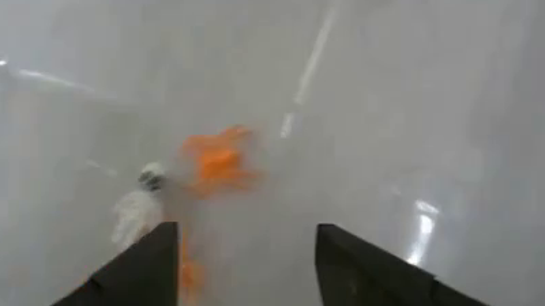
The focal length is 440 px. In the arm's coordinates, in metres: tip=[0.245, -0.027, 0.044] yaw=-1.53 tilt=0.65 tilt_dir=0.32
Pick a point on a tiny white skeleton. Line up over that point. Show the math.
Tiny white skeleton: at (139, 211)
Where the gripper would land: (267, 257)
Gap right in the picture ≈ -0.046 m
Gap up in the picture ≈ 0.017 m
Picture right, in the arm's axes = (cos(yaw), sin(yaw)) = (cos(-1.53), sin(-1.53)) = (0.041, -0.999)
Picture up, in the arm's axes = (-sin(yaw), cos(yaw)) = (0.999, 0.041)
Move = gap right × picture right + gap up × picture up = -0.046 × (0.041, -0.999) + 0.017 × (0.999, 0.041) = (0.015, 0.047) m
New position = tip + move = (0.245, -0.027) + (0.015, 0.047) = (0.260, 0.020) m
Distance to move = √(0.015² + 0.047²) = 0.049 m
Lined up already (within 0.02 m)? 0.049 ≥ 0.02, so no
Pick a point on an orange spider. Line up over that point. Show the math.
Orange spider: at (221, 173)
Where the gripper would land: (267, 257)
Gap right in the picture ≈ -0.017 m
Gap up in the picture ≈ 0.032 m
Picture right, in the arm's axes = (cos(yaw), sin(yaw)) = (cos(-1.53), sin(-1.53)) = (0.041, -0.999)
Picture up, in the arm's axes = (-sin(yaw), cos(yaw)) = (0.999, 0.041)
Move = gap right × picture right + gap up × picture up = -0.017 × (0.041, -0.999) + 0.032 × (0.999, 0.041) = (0.031, 0.018) m
New position = tip + move = (0.245, -0.027) + (0.031, 0.018) = (0.276, -0.009) m
Distance to move = √(0.031² + 0.018²) = 0.036 m
Lined up already (within 0.02 m)? 0.036 ≥ 0.02, so no
